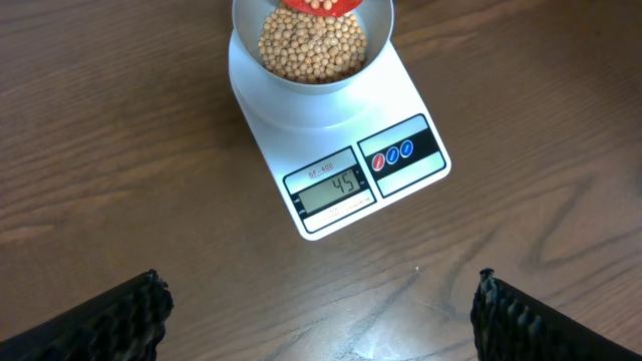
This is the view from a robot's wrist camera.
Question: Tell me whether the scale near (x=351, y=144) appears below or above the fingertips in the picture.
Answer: above

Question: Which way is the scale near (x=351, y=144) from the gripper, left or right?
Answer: right

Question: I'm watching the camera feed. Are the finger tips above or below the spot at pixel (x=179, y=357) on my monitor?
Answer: above

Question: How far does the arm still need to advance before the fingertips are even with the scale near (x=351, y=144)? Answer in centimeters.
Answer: about 20.3 cm

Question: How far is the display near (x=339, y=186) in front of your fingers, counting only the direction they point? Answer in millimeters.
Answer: about 185 mm

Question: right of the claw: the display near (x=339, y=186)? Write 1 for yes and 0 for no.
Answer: 1

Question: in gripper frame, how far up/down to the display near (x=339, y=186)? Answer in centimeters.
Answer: 5.8 cm down

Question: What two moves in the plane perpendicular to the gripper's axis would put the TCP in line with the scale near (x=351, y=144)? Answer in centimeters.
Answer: 2.5 cm right; 2.6 cm down

